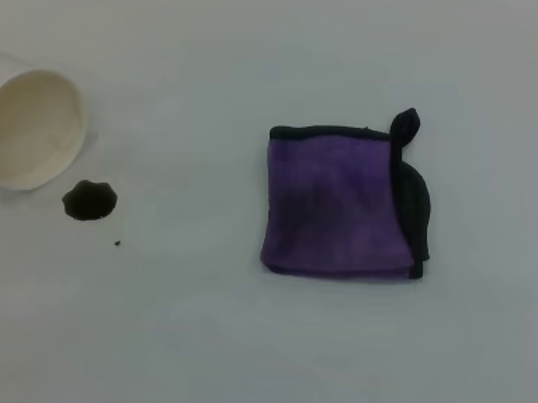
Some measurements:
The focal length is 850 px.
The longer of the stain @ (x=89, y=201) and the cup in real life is the cup.
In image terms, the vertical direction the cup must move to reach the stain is down.
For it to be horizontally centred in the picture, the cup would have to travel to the right.
